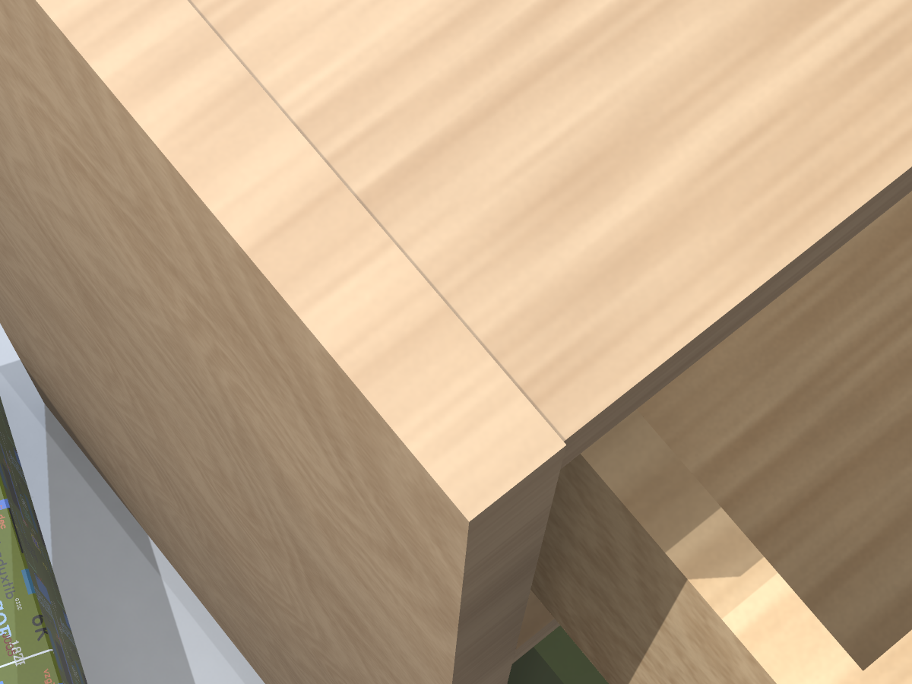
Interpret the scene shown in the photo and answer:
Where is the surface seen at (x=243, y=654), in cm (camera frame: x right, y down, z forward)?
(-6.2, 9.2, 66.6)

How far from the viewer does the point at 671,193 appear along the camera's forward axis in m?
0.221

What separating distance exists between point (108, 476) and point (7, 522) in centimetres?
5.8

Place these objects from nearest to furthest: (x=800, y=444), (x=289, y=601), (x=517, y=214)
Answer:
(x=517, y=214), (x=800, y=444), (x=289, y=601)

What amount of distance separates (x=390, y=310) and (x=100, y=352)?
0.690 ft

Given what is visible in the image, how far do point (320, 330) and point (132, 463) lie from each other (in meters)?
0.331

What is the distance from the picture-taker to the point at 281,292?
0.216 metres

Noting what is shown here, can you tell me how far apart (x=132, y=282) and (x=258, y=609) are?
0.203 meters

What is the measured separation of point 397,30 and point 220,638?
468 millimetres

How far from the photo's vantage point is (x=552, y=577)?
0.997ft

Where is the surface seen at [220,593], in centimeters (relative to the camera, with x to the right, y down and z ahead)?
(-6.0, 6.4, 57.3)

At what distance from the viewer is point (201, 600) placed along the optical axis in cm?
66.8

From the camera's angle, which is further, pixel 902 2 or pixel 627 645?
pixel 627 645

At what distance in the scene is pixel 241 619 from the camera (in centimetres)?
57.1

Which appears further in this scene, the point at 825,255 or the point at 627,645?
the point at 627,645

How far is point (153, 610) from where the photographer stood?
2.217 ft

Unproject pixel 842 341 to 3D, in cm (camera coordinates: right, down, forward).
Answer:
(5.7, 0.0, 33.2)

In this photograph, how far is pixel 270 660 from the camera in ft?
1.899

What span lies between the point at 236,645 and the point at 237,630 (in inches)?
2.05

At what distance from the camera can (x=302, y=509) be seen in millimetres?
313

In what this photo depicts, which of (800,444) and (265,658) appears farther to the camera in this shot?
(265,658)

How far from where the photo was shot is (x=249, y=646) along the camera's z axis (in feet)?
2.018

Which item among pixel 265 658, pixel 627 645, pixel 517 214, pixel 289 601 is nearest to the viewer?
pixel 517 214
